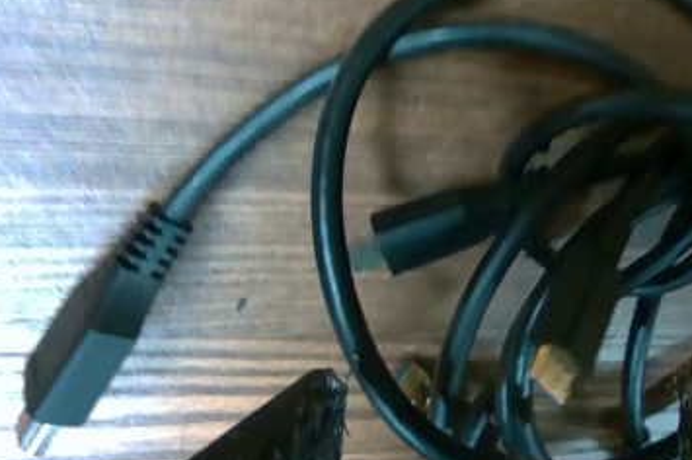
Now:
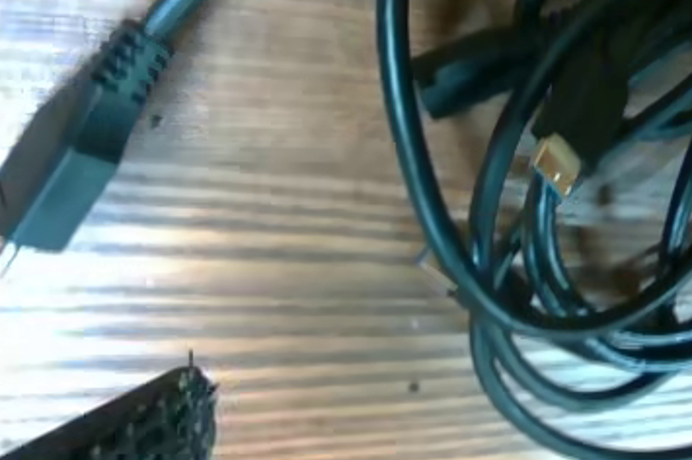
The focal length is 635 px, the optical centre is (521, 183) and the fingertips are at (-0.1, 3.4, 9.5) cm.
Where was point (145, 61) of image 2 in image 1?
[164, 242]
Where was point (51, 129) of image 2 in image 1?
[80, 312]
